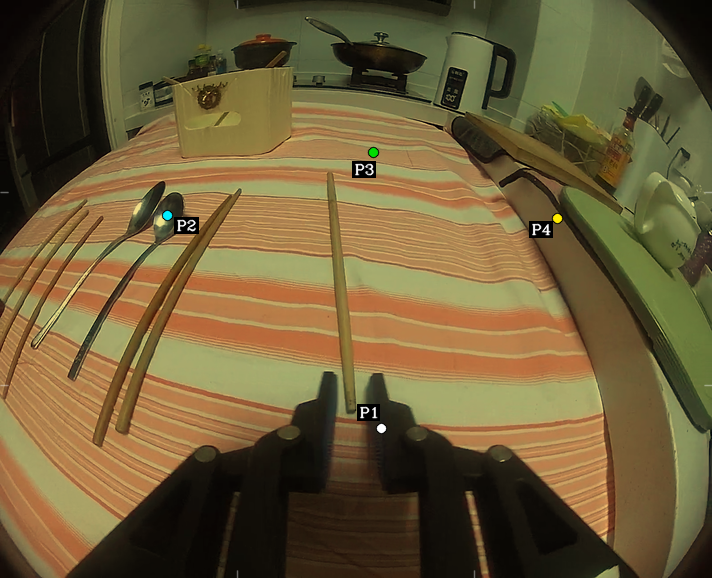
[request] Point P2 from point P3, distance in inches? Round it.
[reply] 11
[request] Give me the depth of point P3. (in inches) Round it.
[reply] 13
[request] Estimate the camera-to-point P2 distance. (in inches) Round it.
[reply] 7
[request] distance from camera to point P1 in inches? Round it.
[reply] 3
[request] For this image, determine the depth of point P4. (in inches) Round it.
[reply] 7
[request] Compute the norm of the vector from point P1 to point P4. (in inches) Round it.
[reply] 9
